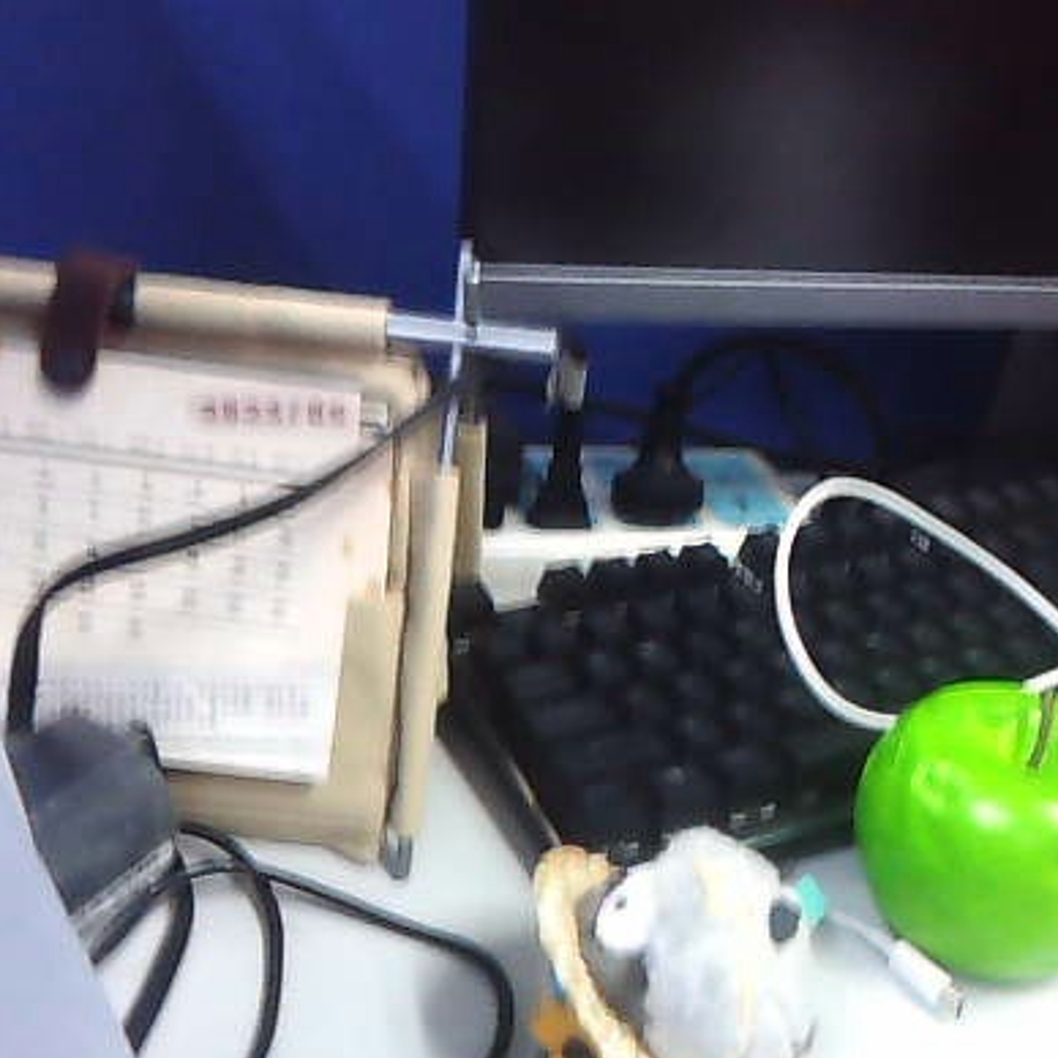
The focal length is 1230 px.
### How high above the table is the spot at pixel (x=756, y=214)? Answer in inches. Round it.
6 inches

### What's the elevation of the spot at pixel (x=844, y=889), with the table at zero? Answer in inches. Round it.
0 inches

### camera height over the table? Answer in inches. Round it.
10 inches

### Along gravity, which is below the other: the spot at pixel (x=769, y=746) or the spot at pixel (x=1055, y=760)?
the spot at pixel (x=769, y=746)

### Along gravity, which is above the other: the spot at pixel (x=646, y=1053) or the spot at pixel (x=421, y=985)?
the spot at pixel (x=646, y=1053)

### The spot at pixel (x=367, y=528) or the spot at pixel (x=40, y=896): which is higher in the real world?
the spot at pixel (x=367, y=528)

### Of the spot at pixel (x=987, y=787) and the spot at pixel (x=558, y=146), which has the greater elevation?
the spot at pixel (x=558, y=146)

